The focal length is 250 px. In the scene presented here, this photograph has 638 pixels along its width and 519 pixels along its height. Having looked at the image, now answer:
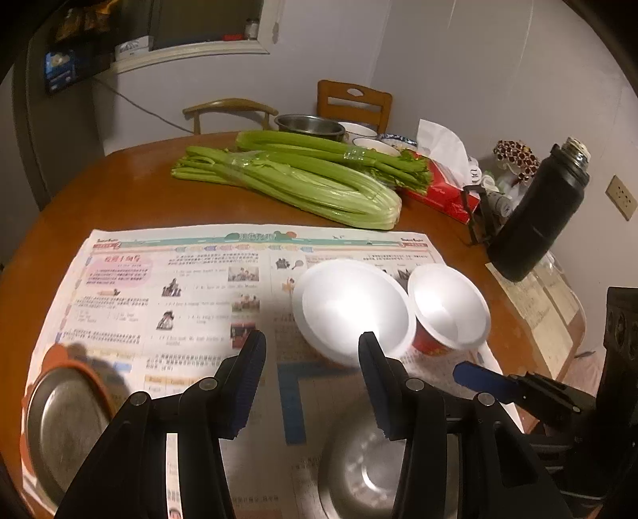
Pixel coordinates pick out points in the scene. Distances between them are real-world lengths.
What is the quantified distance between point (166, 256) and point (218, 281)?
0.083 metres

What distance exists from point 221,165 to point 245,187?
2.25 inches

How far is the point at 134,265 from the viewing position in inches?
9.65

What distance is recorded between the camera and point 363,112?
105.9 centimetres

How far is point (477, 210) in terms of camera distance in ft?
1.554

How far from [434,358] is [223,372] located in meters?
0.231

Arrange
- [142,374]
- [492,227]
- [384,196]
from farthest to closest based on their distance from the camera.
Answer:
[492,227], [384,196], [142,374]

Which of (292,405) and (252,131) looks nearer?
(292,405)

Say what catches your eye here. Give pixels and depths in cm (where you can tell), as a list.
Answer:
- newspaper (180, 296): 23.3 cm
- black thermos (538, 216)
- red tissue box (443, 188): 41.0 cm
- orange plate (56, 357)

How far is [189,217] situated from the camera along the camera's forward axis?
0.315 m

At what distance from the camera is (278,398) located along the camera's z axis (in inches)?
7.35

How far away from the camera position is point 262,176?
33.8 centimetres

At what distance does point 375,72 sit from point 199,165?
4.329 feet

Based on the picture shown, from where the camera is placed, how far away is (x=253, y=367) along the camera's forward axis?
98 mm

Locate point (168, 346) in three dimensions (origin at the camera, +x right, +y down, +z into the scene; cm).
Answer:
(-13.8, 6.9, 19.5)

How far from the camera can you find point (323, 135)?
455 mm

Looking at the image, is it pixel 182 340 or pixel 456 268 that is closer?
pixel 182 340

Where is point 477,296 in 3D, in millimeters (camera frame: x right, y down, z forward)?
(188, 27, 239)
